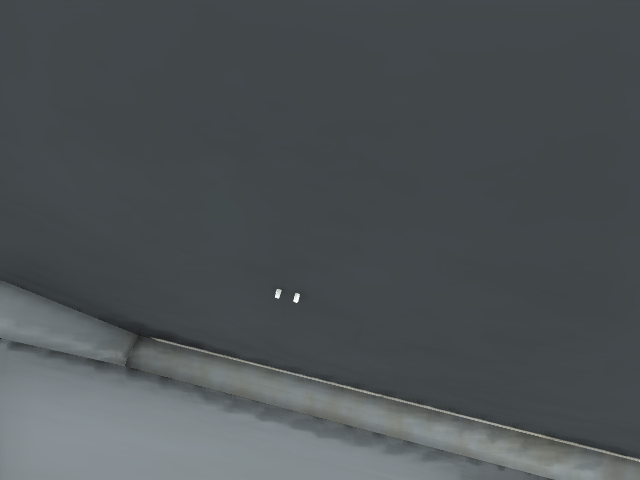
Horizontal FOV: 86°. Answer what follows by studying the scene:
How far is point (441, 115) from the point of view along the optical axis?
0.374 ft

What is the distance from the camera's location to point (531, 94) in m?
0.100

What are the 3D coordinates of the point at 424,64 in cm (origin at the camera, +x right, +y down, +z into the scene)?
(3.0, -5.1, 10.0)

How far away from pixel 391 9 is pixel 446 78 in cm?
2.6

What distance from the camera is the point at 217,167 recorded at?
0.566 feet

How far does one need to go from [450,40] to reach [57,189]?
0.887 ft

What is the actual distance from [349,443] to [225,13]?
1.360 ft

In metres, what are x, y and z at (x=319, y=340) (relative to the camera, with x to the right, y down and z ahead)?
(-0.001, 0.157, 0.539)

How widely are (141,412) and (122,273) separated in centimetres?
28.4

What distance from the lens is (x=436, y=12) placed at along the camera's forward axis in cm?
8.7

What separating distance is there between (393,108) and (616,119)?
65 mm

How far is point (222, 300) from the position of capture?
0.444 metres

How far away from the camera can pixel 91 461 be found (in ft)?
0.298

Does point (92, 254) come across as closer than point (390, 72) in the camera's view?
No

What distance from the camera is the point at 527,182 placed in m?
0.132

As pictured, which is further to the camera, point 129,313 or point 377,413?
point 377,413

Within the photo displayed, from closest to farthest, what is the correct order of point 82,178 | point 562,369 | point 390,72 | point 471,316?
1. point 390,72
2. point 82,178
3. point 471,316
4. point 562,369

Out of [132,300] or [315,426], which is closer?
[315,426]

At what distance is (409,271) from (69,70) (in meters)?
0.205

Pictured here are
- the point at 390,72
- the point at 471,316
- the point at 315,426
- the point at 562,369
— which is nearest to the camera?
the point at 390,72

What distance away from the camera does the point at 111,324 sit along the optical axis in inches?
47.78

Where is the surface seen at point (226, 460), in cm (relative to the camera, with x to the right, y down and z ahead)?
(-3.7, 8.6, 13.4)

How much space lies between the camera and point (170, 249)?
30.7 centimetres
